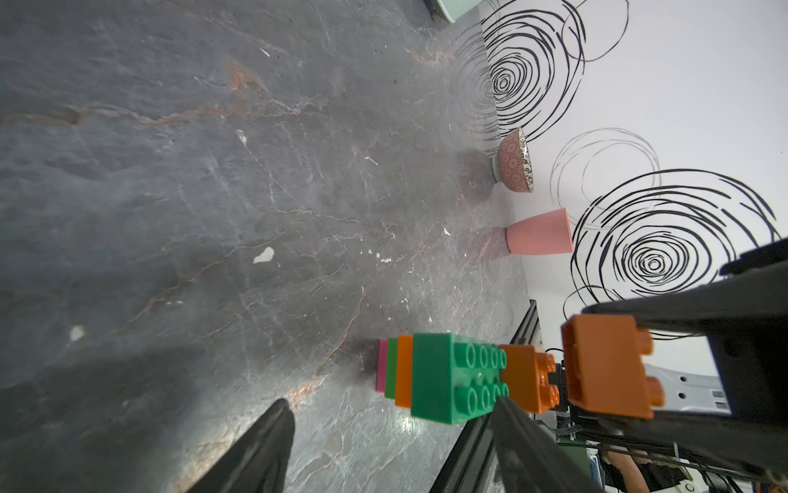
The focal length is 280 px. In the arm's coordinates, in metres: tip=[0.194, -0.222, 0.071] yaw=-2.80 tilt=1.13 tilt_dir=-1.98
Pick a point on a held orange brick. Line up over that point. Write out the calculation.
Held orange brick: pixel (606, 366)
Where the gripper would land: (281, 384)
Error right in the image ~ 0.044 m
Error up in the image ~ 0.011 m
Image right, in the arm's axes = (cos(yaw), sin(yaw)) = (cos(-2.80), sin(-2.80)) = (-0.942, -0.335)
Image up, in the arm's axes = (-sin(yaw), cos(yaw)) = (0.335, -0.942)
Move = error right * image right + error up * image up = 0.044 * (-0.942, -0.335) + 0.011 * (0.335, -0.942) = (-0.038, -0.025) m
New position = tip + move = (0.194, -0.222) + (-0.038, -0.025) = (0.156, -0.247) m
Distance to move = sqrt((-0.038)**2 + (-0.025)**2) = 0.045 m
Lined up before moving (within 0.02 m)? 0.045 >= 0.02, so no
